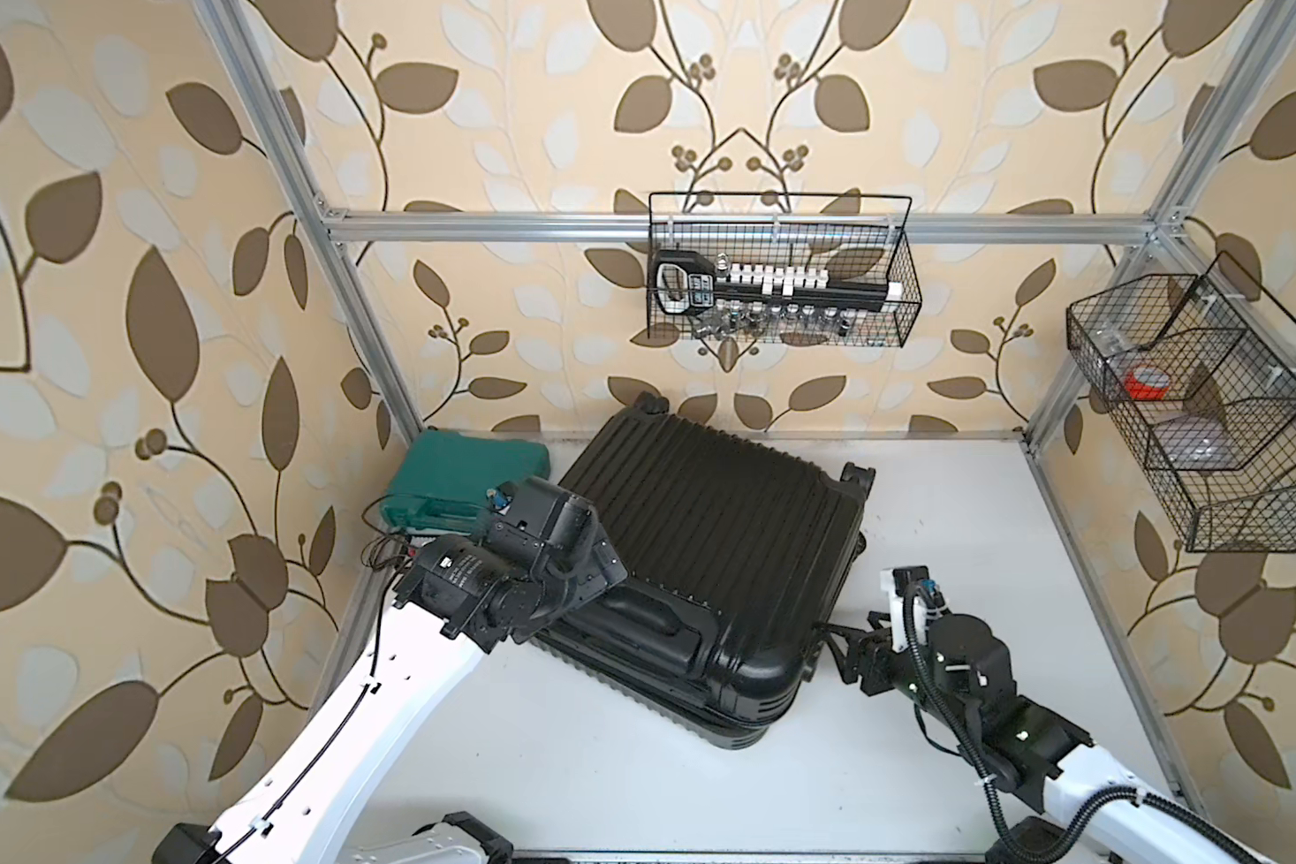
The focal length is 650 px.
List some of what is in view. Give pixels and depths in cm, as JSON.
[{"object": "black socket tool set", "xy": [716, 299], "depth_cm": 88.6}]
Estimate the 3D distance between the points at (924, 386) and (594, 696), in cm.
79.4
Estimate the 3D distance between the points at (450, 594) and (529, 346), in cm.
73.5
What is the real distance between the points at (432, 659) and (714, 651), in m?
0.36
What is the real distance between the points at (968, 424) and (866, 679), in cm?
73.0
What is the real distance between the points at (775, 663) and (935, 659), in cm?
17.8
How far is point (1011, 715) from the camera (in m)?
0.63
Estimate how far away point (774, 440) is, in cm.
126.8
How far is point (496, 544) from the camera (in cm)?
53.2
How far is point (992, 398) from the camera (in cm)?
120.4
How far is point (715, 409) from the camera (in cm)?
123.7
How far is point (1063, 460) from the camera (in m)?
1.23
